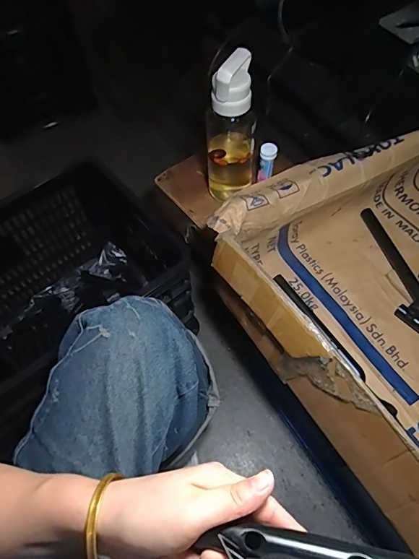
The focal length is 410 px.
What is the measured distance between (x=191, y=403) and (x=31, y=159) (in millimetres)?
1185

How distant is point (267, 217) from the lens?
0.694 meters

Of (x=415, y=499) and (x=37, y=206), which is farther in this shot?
(x=37, y=206)

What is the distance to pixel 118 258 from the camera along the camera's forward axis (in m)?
1.025

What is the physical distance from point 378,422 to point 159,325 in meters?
0.307

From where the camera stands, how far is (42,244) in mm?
911

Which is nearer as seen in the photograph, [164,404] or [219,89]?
[164,404]

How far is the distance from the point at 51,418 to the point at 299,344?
0.336 meters

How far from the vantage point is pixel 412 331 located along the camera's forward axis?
69.3cm

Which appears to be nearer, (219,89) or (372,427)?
(372,427)

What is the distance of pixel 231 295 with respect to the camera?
2.323 ft

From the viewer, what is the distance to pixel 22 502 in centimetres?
28.2

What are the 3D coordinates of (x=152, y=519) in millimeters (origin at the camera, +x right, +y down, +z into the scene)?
(-36, 149, 253)

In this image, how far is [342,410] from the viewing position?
1.856 feet

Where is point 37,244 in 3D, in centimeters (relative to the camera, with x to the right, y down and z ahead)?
(-38.0, -7.8, 90.3)

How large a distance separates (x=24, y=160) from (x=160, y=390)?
3.864 feet

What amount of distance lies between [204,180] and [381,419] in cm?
56.5

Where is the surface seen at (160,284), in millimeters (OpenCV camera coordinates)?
(-84, 8, 692)

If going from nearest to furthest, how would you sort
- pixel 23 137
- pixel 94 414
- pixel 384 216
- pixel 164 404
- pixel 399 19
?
pixel 94 414
pixel 164 404
pixel 399 19
pixel 384 216
pixel 23 137

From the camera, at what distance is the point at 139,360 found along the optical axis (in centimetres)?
47.4

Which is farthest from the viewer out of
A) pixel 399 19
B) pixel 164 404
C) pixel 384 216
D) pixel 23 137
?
pixel 23 137

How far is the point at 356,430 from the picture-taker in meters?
0.558

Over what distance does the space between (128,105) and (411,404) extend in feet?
4.468
